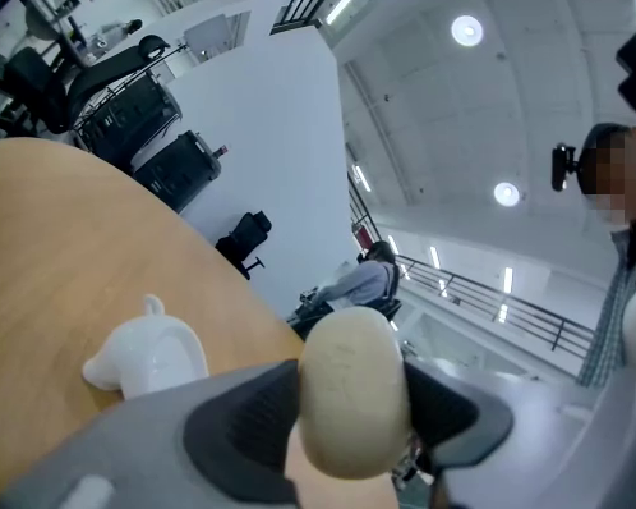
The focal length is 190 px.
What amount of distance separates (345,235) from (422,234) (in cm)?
319.1

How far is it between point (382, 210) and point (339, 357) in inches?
292.78

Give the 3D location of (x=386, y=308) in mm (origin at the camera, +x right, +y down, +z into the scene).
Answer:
(399, 320, 1055)

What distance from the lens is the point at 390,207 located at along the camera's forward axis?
6657 millimetres

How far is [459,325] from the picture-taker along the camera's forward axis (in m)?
2.64

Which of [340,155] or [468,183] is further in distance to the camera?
[468,183]

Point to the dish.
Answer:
[147,357]

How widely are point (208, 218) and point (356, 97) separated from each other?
207.95 inches

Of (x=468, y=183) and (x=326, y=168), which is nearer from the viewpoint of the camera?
(x=326, y=168)

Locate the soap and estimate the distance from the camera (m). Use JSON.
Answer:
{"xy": [351, 390], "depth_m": 0.070}

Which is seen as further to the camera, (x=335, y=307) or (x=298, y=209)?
(x=298, y=209)

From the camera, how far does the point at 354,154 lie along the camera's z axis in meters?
6.38

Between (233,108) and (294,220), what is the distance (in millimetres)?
1721

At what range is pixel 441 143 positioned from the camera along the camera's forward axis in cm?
381.8

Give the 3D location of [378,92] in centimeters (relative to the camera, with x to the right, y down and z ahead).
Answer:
(148.1, -433.9, 414.0)

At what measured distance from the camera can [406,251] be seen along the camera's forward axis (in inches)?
271.46

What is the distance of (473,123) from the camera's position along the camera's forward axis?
2.86 meters

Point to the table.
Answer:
(17, 247)

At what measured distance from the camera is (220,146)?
6.958 feet

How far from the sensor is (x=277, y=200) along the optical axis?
104.76 inches
